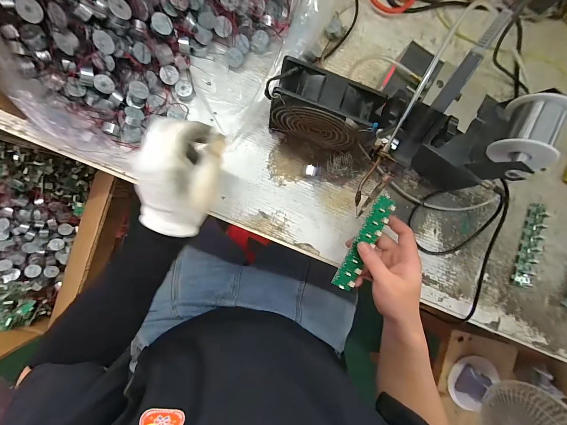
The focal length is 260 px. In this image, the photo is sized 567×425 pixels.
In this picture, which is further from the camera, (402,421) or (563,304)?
(563,304)

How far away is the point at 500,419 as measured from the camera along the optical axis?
0.57 m

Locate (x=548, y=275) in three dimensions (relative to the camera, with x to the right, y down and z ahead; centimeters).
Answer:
(42.7, 10.2, 41.2)

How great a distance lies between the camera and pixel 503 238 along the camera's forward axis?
417 millimetres

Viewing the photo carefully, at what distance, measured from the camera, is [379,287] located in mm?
327

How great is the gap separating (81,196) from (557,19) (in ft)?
2.96

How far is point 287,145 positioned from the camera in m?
0.39

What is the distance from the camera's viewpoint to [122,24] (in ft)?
1.01

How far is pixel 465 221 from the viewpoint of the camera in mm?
410

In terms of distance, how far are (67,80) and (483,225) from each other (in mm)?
609

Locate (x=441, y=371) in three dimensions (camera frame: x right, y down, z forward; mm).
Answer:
(447, 450, 726)

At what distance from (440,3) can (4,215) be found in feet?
2.81

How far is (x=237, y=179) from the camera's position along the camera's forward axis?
14.73 inches

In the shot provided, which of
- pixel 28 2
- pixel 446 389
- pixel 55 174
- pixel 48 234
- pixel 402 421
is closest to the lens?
pixel 28 2

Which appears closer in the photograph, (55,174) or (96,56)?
(96,56)

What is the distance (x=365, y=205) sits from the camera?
12.14 inches

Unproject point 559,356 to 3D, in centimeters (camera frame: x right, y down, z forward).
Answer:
(44.5, 23.2, 41.3)

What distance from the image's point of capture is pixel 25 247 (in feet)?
1.64

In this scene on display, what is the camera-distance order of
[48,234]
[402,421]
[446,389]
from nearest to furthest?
[402,421]
[48,234]
[446,389]

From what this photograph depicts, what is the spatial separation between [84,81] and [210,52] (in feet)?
0.55

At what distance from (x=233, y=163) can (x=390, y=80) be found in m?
0.24

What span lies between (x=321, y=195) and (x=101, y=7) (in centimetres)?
35.2
